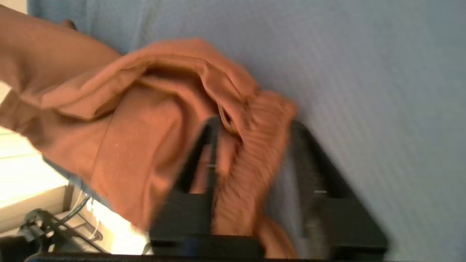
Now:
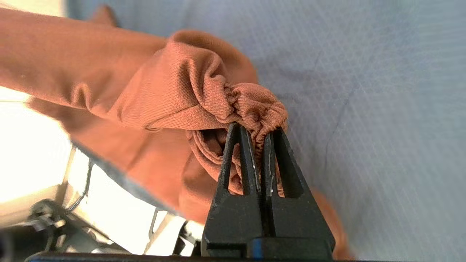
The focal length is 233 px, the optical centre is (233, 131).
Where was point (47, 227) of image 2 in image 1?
[37, 238]
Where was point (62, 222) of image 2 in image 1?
[51, 232]
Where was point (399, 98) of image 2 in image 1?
[352, 120]
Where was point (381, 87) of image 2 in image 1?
[333, 107]
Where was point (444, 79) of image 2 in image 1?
[398, 100]
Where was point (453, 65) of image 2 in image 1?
[408, 84]
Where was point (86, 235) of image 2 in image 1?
[72, 244]
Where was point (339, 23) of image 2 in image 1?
[288, 34]
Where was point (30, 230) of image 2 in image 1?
[21, 240]
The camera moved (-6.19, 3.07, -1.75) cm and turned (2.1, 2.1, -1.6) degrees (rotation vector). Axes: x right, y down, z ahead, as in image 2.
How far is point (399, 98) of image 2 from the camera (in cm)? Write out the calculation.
Match in image 1: (352, 120)
Lens distortion: small
Without the rotation = (352, 120) rotated by (-2.1, -2.1, 1.6) degrees = (341, 132)
Parallax in x = 341 - 399 = -58 px
Pixels from centre = 341 - 233 = 108 px
Depth = (focal length * move right - pixels from centre * move ahead) / parallax = (233 * (-6.19) - 108 * (-1.75)) / (-58) = (-1442.27 - (-189)) / (-58) = -1253.27 / (-58) = 21.6 cm
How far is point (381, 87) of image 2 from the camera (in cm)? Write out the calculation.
Match in image 1: (333, 107)
Lens distortion: small
Without the rotation = (333, 107) rotated by (-2.1, -2.1, 1.6) degrees = (323, 119)
Parallax in x = 323 - 381 = -58 px
Pixels from centre = 323 - 233 = 90 px
Depth = (focal length * move right - pixels from centre * move ahead) / parallax = (233 * (-6.19) - 90 * (-1.75)) / (-58) = (-1442.27 - (-157.5)) / (-58) = -1284.77 / (-58) = 22.2 cm
